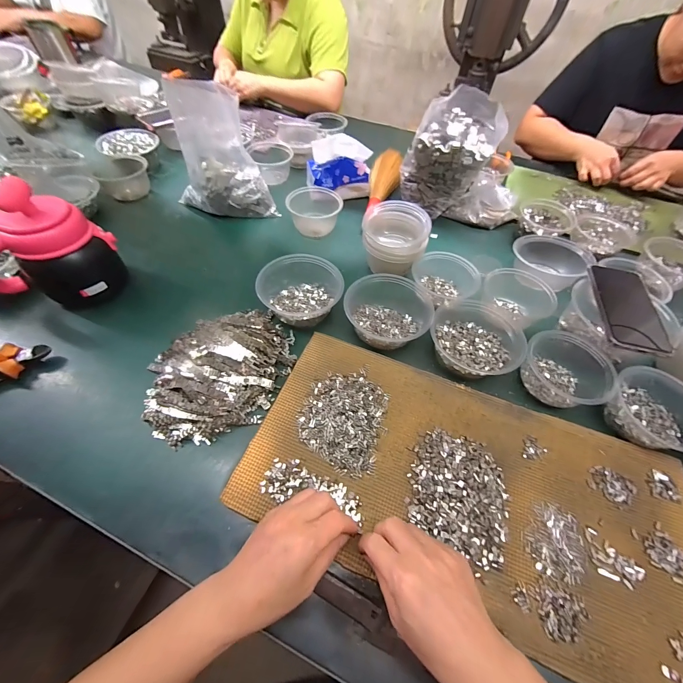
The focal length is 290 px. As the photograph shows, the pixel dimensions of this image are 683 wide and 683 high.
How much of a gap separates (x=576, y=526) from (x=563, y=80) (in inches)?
41.80

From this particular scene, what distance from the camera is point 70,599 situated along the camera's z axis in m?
0.82

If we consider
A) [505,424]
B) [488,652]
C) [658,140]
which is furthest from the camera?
[658,140]

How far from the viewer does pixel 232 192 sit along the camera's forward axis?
607 mm

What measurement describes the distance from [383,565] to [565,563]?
216mm

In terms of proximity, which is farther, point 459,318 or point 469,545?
point 459,318

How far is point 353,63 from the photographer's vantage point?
1.51 m

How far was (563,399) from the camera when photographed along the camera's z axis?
1.389ft

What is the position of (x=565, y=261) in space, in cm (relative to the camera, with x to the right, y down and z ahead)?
(44.8, -16.0, 58.8)

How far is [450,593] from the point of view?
23.5cm

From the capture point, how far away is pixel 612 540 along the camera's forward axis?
330mm

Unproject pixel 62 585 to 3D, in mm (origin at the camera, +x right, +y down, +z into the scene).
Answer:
(-766, 671, 811)

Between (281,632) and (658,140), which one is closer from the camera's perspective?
(281,632)

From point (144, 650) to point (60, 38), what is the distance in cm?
143.0

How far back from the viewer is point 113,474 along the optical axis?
352mm

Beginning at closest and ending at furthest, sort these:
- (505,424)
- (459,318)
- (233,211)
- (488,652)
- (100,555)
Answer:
(488,652) < (505,424) < (459,318) < (233,211) < (100,555)

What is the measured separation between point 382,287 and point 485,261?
0.865ft

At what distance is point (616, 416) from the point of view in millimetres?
403

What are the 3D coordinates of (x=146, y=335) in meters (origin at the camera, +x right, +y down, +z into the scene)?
(-0.335, -0.011, 0.505)

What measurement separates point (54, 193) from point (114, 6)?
1417 millimetres

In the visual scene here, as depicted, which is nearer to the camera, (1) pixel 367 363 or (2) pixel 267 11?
(1) pixel 367 363

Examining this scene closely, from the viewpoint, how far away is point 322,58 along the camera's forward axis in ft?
2.89

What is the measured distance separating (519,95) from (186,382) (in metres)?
1.93
